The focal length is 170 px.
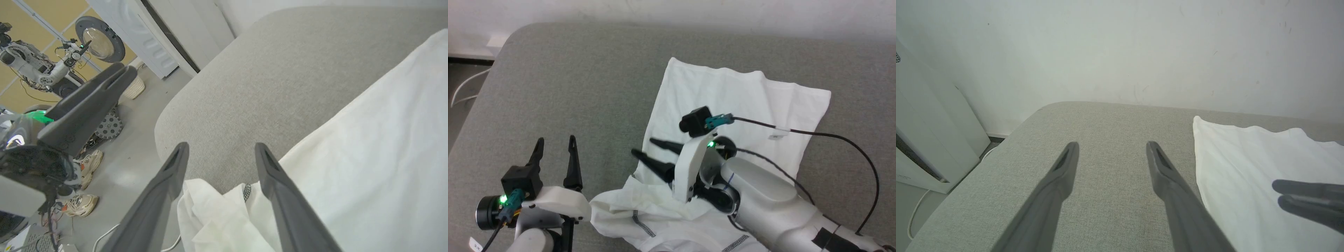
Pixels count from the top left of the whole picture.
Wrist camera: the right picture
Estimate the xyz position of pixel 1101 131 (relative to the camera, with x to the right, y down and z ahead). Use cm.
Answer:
(-3.9, 1.9, 37.9)

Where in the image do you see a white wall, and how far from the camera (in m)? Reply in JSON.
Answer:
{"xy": [1120, 45], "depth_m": 0.548}

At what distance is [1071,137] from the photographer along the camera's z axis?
1.227ft

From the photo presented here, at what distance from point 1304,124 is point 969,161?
1206 mm

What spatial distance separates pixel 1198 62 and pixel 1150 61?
150mm

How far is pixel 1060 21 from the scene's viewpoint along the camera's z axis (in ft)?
1.767

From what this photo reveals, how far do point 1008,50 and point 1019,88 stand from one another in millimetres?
155

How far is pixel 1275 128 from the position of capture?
361mm

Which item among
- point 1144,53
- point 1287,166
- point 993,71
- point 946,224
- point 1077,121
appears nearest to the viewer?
point 946,224

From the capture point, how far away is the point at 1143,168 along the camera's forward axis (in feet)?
0.933

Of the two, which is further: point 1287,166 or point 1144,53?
point 1144,53

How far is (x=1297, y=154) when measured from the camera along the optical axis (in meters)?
0.290

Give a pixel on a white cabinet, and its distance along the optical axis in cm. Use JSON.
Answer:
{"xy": [928, 140], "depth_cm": 60.1}

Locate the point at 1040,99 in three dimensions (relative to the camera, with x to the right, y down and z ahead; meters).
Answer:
(-0.338, -0.104, 0.743)

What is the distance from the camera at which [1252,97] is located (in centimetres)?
55.5

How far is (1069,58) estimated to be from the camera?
0.608 metres

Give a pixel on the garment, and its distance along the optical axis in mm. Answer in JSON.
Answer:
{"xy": [1246, 168], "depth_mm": 268}

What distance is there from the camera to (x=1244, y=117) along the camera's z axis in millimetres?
412

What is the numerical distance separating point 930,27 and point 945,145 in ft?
1.574

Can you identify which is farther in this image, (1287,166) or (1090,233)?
(1287,166)
